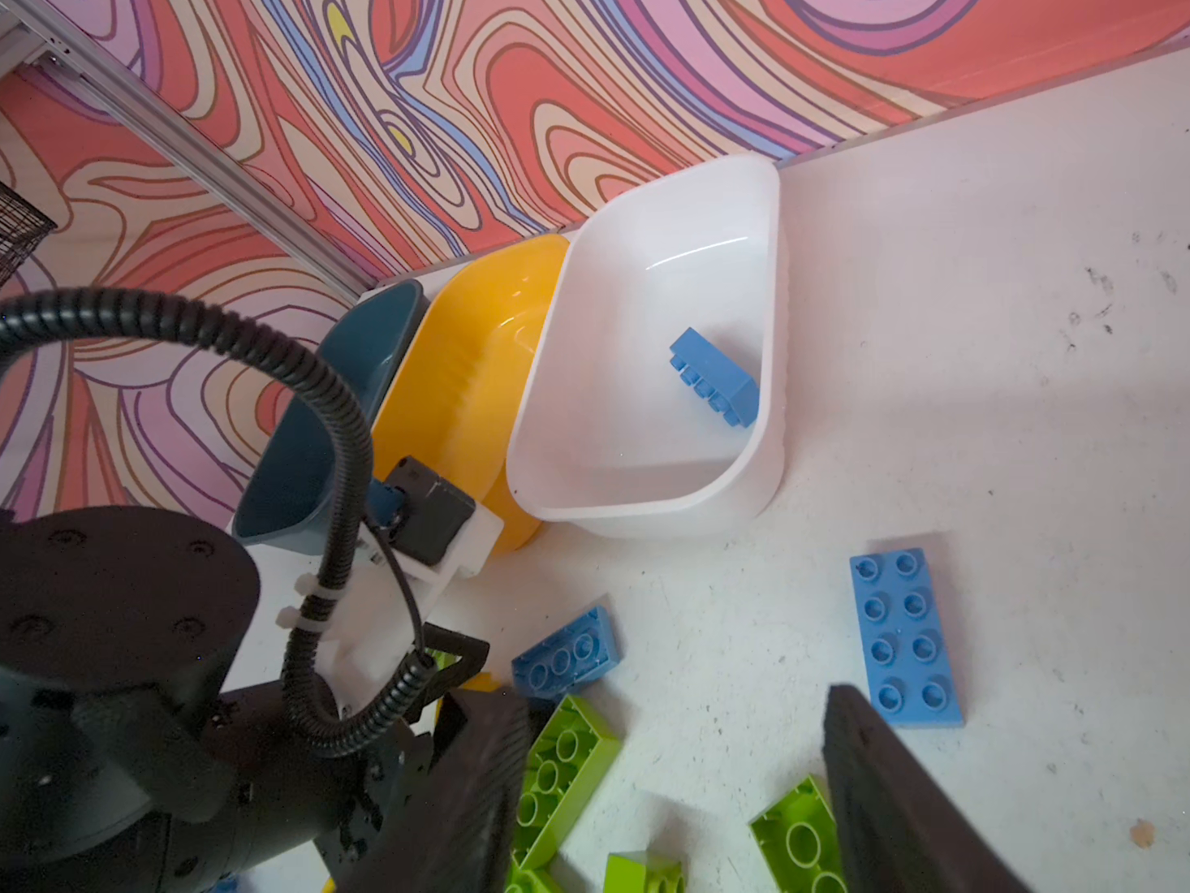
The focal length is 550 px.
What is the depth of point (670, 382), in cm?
38.4
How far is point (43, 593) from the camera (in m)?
0.129
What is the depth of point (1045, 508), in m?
0.242
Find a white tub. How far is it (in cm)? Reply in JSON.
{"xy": [629, 461], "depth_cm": 36.5}
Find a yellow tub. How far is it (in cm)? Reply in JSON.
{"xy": [450, 403], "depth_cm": 48.7}
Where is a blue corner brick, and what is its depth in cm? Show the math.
Position in the image: (900, 634)
Opposite edges: (863, 650), (942, 632)
Span in the image = √((942 − 863)² + (650 − 632)²) = 81 px
Real span ≈ 3.2 cm
Distance from the camera = focal length × real span / span in the image = 550 × 3.2 / 81 = 21.7 cm
